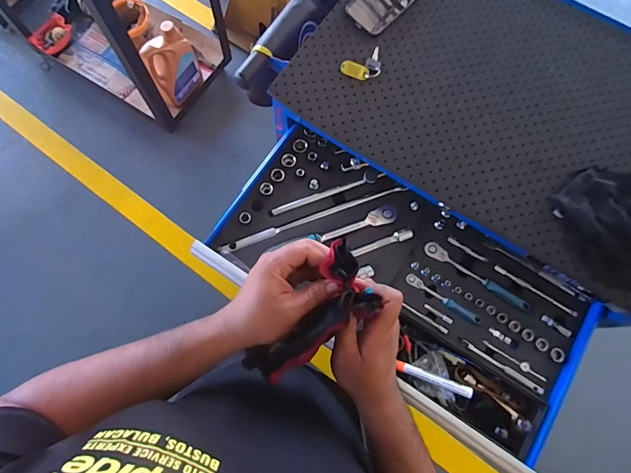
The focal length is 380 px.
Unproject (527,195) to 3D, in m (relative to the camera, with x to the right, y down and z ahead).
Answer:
(0.323, -0.063, 0.596)

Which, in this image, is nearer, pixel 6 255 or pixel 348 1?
pixel 348 1

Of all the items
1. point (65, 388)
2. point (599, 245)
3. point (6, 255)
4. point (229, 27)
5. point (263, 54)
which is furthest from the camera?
point (229, 27)

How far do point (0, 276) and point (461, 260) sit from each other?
71.47 inches

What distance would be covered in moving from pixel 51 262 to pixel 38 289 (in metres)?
0.13

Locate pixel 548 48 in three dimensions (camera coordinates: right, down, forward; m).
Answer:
(0.404, -0.328, 0.678)

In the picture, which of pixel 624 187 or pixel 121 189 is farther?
pixel 121 189

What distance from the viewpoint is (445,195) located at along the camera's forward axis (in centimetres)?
59.5

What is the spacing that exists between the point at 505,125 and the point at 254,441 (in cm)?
59.5

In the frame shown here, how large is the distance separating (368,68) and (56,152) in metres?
1.61

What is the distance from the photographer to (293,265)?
0.38 meters

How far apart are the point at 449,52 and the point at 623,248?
1.338 ft

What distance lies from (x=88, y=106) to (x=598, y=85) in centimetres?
193.2

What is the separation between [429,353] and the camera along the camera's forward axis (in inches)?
24.61

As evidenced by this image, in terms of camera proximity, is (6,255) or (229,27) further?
(229,27)

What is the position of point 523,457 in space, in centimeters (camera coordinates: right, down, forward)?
(31.2, 33.3, 58.6)

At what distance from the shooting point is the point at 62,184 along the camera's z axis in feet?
5.33

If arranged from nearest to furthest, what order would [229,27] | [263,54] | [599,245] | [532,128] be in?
[599,245] → [532,128] → [263,54] → [229,27]

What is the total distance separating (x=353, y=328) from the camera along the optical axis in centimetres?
38.1

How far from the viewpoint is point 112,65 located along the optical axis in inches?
69.89

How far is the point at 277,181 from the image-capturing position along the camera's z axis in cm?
66.1

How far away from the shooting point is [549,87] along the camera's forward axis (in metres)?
0.65

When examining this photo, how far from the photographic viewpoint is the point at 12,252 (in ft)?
5.09
